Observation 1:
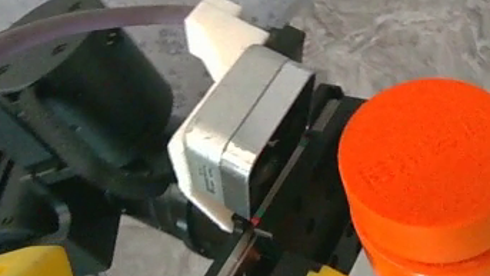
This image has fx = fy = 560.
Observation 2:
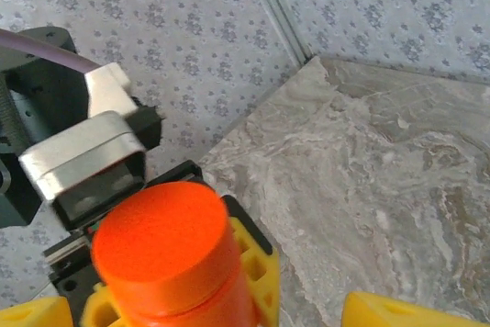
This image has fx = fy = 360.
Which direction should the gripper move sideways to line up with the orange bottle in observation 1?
right
